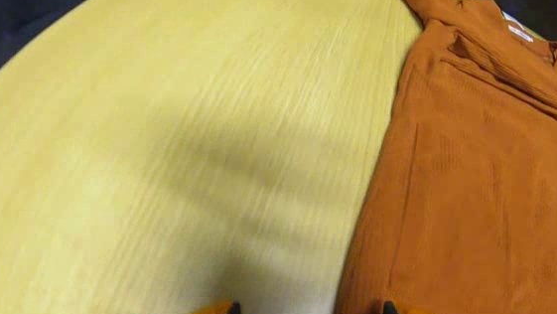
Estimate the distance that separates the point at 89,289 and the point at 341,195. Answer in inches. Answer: ~6.6in
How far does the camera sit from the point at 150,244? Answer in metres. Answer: Roughly 0.165m.
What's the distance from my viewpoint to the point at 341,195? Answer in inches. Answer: Approximately 7.6in.
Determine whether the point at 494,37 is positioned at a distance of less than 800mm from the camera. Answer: yep
